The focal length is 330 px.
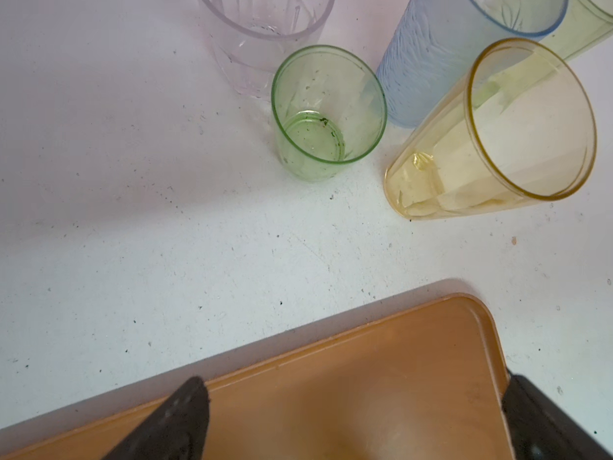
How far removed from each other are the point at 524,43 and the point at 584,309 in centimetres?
27.9

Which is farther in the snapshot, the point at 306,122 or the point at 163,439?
the point at 306,122

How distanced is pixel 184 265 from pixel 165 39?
16.5 cm

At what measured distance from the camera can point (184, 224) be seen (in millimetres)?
257

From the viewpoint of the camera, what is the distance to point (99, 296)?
0.244 metres

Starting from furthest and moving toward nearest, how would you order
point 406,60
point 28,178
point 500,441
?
point 500,441 → point 28,178 → point 406,60

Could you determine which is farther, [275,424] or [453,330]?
[453,330]

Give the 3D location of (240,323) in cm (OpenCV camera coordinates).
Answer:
(-4.5, 6.2, 25.4)

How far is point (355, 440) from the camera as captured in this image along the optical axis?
0.830ft

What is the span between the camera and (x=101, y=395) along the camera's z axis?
0.237m

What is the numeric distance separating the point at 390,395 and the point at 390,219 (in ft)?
0.431

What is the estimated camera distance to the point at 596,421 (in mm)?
290

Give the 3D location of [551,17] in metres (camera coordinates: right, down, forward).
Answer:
(0.143, -0.116, 0.168)

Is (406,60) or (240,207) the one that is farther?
(240,207)

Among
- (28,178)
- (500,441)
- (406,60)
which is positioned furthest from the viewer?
(500,441)

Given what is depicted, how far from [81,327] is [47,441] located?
5.9cm

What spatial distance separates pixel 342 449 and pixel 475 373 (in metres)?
0.125

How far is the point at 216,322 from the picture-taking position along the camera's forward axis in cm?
25.2

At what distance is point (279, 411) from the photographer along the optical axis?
24.8 cm

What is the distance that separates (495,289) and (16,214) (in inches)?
14.42

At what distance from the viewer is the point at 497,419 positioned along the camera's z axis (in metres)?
0.272

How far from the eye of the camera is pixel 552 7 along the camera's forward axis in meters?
0.169

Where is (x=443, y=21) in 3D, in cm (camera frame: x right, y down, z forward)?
(7.9, -11.2, 17.5)
